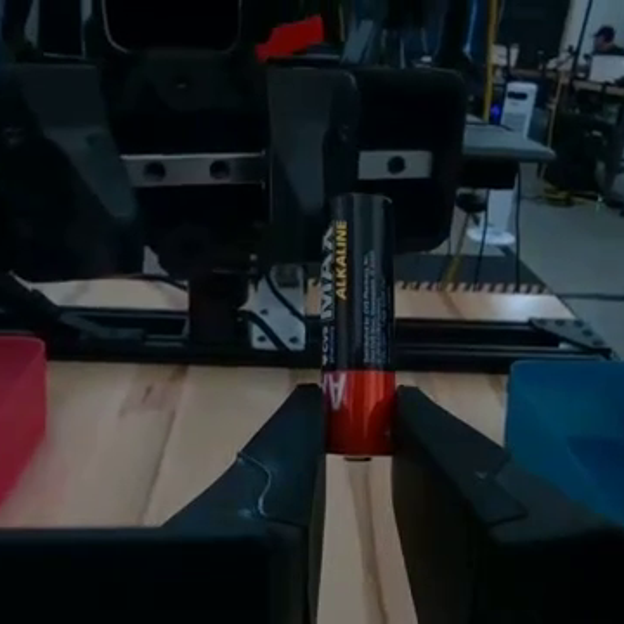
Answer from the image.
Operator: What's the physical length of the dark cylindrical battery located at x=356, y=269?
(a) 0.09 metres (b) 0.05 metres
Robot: b
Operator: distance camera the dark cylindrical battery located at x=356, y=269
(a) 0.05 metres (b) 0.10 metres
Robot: b
